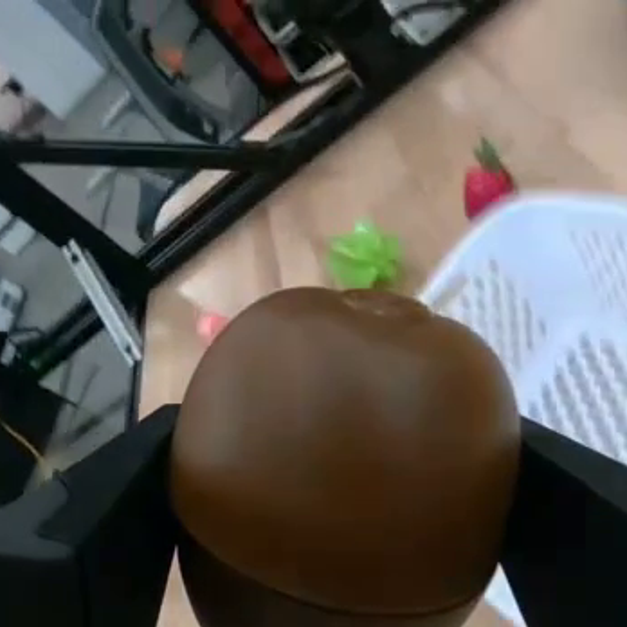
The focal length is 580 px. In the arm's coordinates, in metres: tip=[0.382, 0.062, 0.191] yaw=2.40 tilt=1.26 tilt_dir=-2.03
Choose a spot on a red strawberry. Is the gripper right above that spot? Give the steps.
Red strawberry: at (490, 186)
Going straight down, the gripper lands at: (327, 426)
Offset right in the picture ~ 0.031 m
Offset up in the picture ~ 0.268 m
Picture right, in the arm's axes = (cos(yaw), sin(yaw)) = (cos(2.40), sin(2.40)) = (-0.737, 0.675)
Picture up, in the arm's axes = (-sin(yaw), cos(yaw)) = (-0.675, -0.737)
Move = offset right * picture right + offset up * picture up = 0.031 * (-0.737, 0.675) + 0.268 * (-0.675, -0.737) = (-0.204, -0.177) m
New position = tip + move = (0.382, 0.062) + (-0.204, -0.177) = (0.178, -0.115) m
Length of the move = sqrt((-0.204)**2 + (-0.177)**2) = 0.270 m
Lined up (within 0.02 m)? 0.270 >= 0.02, so no
